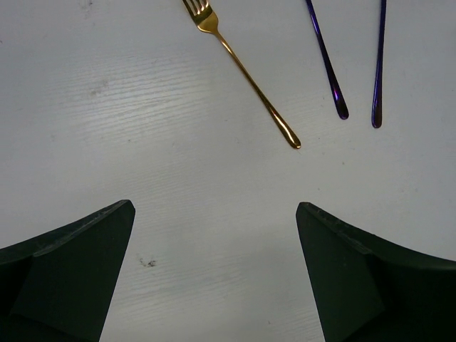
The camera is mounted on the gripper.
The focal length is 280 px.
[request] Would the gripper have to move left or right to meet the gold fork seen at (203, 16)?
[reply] left
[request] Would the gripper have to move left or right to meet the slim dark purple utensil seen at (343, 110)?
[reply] right
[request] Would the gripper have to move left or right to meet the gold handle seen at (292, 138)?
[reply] right
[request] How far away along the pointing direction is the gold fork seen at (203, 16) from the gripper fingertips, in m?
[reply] 0.227 m
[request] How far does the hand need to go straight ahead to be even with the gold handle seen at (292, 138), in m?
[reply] 0.139 m
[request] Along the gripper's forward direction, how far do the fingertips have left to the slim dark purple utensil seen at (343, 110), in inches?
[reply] 6.5 in
